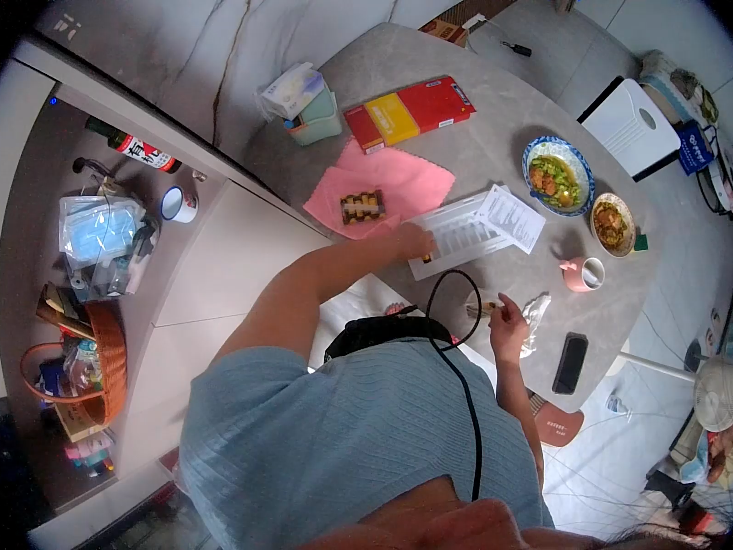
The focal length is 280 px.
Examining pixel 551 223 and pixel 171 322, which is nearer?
pixel 171 322

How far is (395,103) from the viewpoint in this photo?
2.245ft

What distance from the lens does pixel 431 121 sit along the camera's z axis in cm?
67.8

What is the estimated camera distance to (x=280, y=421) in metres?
0.195

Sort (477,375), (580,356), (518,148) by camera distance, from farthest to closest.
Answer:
(518,148)
(580,356)
(477,375)

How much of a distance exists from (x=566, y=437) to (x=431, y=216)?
1.417m

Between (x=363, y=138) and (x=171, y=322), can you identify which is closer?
(x=171, y=322)

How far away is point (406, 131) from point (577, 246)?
0.572 m

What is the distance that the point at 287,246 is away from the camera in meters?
0.669

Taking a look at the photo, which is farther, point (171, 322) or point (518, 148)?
point (518, 148)

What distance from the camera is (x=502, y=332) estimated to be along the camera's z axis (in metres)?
0.448

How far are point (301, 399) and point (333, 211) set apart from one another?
54.3 cm

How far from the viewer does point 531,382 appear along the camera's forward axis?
622 millimetres

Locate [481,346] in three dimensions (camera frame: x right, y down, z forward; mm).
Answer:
(290, 181, 663)

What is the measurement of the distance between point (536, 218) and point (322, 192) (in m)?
0.553

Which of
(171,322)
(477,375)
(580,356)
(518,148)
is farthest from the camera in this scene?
(518,148)

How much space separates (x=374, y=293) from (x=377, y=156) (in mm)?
873

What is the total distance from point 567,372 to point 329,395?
0.701 meters

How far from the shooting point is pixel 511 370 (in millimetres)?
421

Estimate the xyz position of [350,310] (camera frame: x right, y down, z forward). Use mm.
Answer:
(-83, 177, 1429)

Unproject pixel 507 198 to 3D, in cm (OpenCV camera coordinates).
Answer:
(35.4, -19.7, 63.4)

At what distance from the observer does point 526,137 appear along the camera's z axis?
2.183 feet

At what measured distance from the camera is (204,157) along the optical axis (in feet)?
1.236
